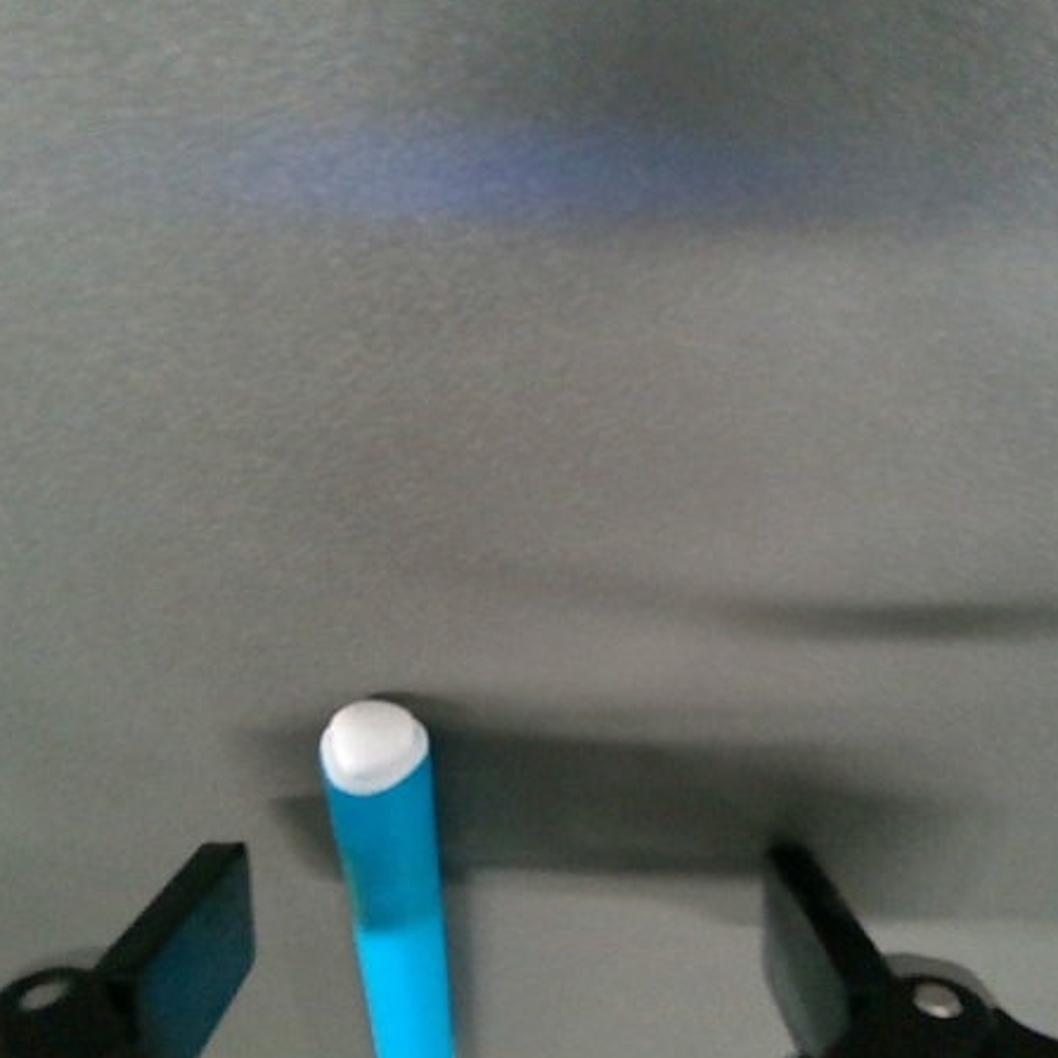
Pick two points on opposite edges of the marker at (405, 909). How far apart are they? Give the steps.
Real size ~ 1.4 cm
Edge pixels: (353, 914), (443, 907)
Size in pixels = sqrt((443 - 353)**2 + (914 - 907)**2) = 90 px
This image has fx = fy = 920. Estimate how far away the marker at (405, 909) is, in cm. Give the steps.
Depth = focal length * real size / size in pixels = 920 * 1.4 / 90 = 14.3 cm
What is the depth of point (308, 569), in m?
0.117
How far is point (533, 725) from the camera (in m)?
0.127
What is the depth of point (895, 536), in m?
0.103
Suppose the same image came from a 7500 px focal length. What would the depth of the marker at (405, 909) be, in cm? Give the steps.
Depth = focal length * real size / size in pixels = 7500 * 1.4 / 90 = 116.7 cm
